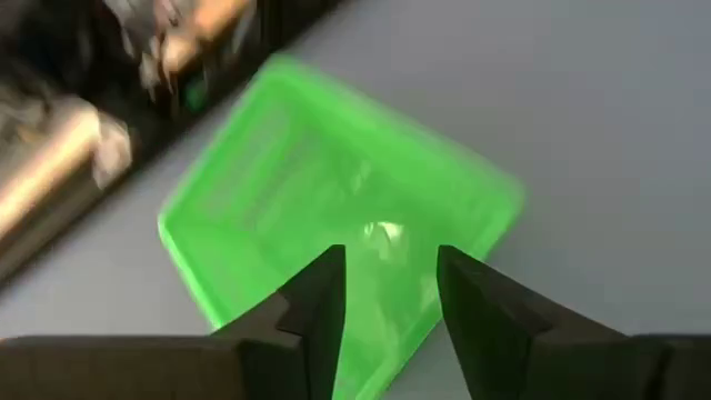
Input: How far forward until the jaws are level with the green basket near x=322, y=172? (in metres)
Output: Around 0.124 m forward.
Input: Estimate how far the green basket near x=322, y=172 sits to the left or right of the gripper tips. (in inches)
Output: Should be 1.3 in to the left.
